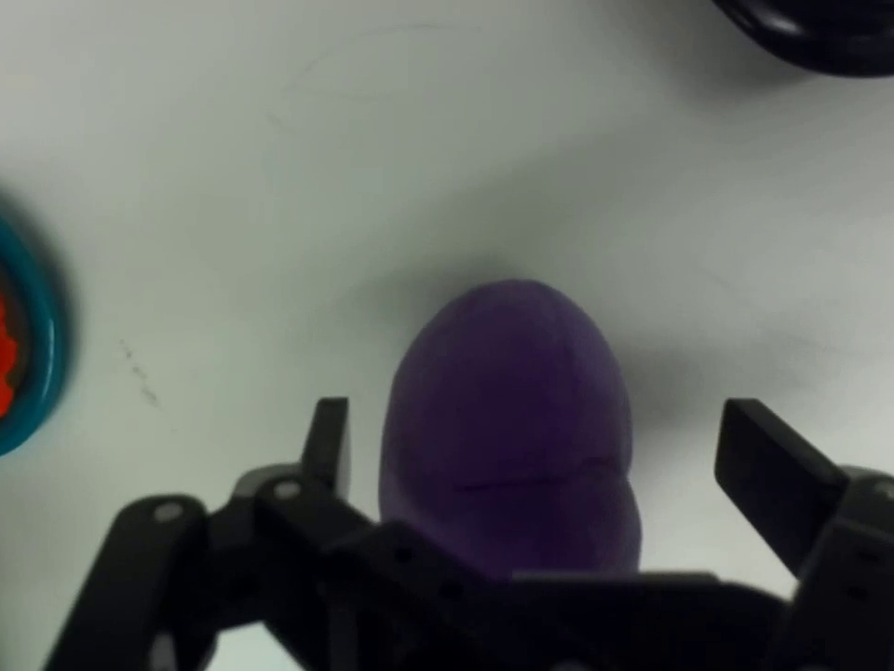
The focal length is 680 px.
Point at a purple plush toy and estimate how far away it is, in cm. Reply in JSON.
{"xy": [507, 453], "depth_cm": 13.9}
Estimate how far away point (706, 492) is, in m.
0.191
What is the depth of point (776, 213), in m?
0.176
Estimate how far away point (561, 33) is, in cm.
18.1
